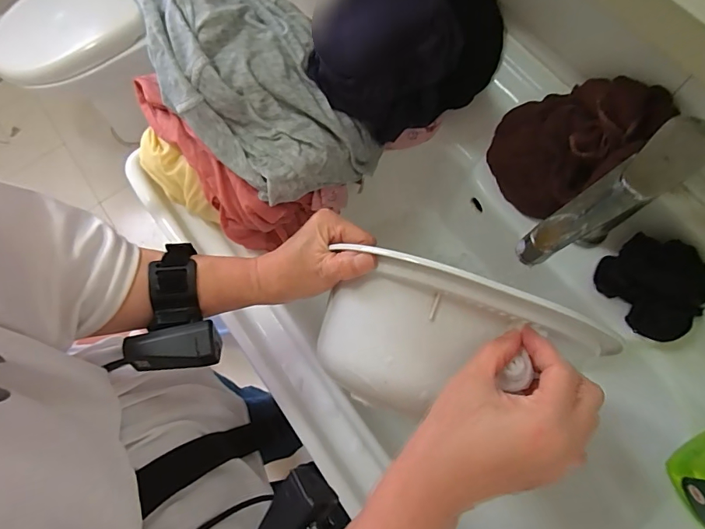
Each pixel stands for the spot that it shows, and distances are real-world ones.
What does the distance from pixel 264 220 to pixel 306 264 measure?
14.9cm

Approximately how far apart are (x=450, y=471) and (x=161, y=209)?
1.468 feet

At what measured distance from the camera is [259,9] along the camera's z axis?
0.427 metres

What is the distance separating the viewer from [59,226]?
0.323m

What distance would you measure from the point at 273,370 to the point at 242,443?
0.257ft

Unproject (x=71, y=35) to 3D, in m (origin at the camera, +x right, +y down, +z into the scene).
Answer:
(-0.734, -0.598, 1.128)

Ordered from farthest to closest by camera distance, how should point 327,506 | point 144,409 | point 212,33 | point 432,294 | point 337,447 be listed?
point 337,447
point 212,33
point 144,409
point 432,294
point 327,506

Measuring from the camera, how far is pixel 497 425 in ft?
0.786

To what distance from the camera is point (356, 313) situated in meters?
0.335

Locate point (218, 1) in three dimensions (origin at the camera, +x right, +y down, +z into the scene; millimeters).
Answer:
(-128, -251, 412)

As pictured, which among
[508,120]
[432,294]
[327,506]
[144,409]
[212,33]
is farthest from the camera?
[508,120]

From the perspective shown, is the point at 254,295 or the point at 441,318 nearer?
the point at 441,318

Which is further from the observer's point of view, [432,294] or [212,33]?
[212,33]

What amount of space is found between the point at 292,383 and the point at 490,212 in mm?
320

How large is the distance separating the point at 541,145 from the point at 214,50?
34.8cm

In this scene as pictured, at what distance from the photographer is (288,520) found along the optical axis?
10.17 inches

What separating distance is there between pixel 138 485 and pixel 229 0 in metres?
0.427

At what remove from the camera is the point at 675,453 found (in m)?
0.446

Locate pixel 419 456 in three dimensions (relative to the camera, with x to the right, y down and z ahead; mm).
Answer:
(39, 111, 251)

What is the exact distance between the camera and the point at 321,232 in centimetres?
35.0

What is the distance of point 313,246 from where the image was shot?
1.130 ft

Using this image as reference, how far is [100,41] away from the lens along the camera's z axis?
1121 mm

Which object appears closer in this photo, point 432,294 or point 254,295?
point 432,294
